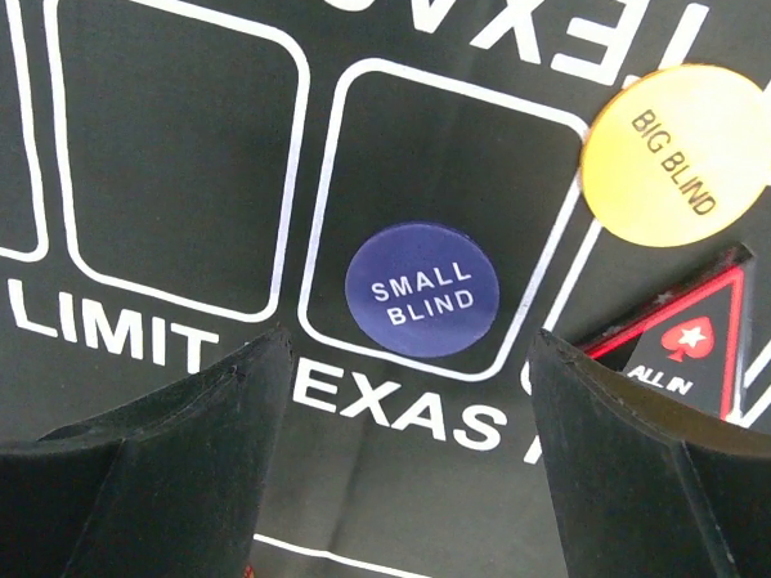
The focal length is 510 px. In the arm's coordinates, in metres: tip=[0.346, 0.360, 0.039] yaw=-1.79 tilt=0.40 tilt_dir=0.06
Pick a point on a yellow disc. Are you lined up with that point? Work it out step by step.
Yellow disc: pixel (678, 156)
Spot straight below the gripper: (413, 315)
Gap right in the picture ≈ 0.069 m
Gap up in the picture ≈ 0.053 m
Picture right, in the arm's axes = (cos(yaw), sin(yaw)) = (cos(-1.79), sin(-1.79)) = (-0.217, -0.976)
Picture up, in the arm's axes = (-sin(yaw), cos(yaw)) = (0.976, -0.217)
Move = gap right * picture right + gap up * picture up = 0.069 * (-0.217, -0.976) + 0.053 * (0.976, -0.217) = (0.037, -0.079) m
New position = tip + move = (0.346, 0.360) + (0.037, -0.079) = (0.383, 0.281) m
Distance to move = sqrt(0.037^2 + (-0.079)^2) = 0.087 m
Lined up (within 0.02 m)? 0.087 >= 0.02, so no
